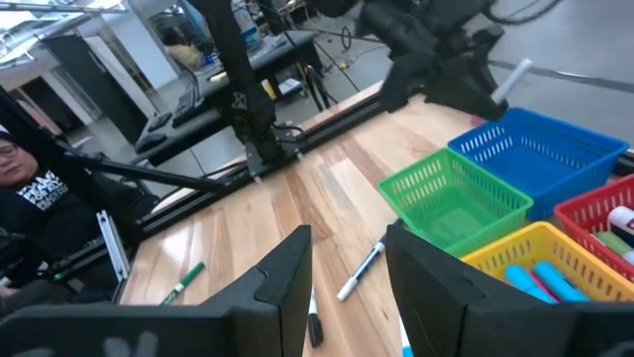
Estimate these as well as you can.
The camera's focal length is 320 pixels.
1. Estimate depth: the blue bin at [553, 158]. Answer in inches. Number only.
16.0
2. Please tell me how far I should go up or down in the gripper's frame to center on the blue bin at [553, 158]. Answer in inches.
down 2.4
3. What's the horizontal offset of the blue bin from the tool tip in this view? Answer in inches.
right 11.4
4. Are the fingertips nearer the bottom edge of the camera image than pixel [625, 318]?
no
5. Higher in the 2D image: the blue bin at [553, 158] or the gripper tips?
the blue bin at [553, 158]
